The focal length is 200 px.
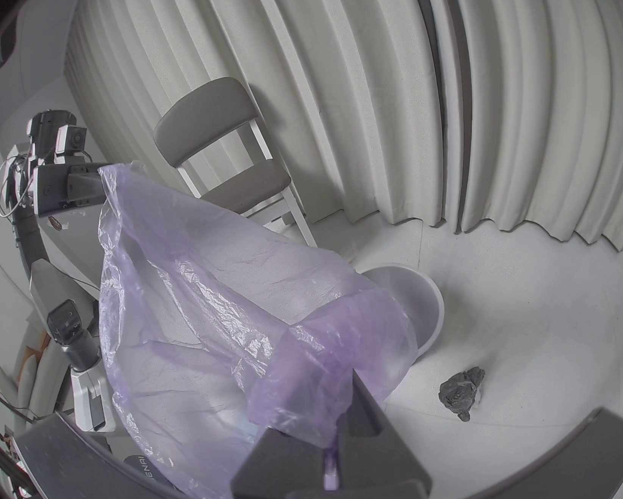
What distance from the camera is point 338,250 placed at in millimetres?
874

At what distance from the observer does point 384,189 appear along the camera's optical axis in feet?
2.47

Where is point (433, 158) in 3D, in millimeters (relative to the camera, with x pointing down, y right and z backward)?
(-311, 401, -548)

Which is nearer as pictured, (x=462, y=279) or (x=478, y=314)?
(x=478, y=314)

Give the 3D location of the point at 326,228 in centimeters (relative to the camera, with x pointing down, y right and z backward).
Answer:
(-10.9, 7.5, -101.6)

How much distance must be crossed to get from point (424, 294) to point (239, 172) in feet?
3.65

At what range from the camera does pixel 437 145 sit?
515mm

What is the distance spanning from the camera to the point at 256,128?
697mm

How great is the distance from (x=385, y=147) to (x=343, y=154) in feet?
0.59

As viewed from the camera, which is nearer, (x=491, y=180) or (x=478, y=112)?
(x=478, y=112)

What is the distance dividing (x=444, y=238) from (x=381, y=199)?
1.060ft

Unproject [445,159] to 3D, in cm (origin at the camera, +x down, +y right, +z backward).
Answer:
(-31.9, 45.6, -55.7)

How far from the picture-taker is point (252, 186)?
1.636 feet

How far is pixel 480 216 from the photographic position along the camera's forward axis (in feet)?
2.06

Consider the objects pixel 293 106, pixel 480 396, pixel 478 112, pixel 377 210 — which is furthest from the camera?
pixel 377 210

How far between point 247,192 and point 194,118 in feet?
1.47

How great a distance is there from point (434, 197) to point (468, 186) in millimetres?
136

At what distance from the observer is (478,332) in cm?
41.7

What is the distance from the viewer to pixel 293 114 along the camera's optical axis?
2.365 feet

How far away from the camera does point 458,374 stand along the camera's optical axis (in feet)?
1.00

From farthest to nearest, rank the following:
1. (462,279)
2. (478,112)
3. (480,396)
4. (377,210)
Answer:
(377,210) > (462,279) > (478,112) > (480,396)

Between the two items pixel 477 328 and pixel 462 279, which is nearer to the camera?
pixel 477 328

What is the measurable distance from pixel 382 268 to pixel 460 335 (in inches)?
13.18
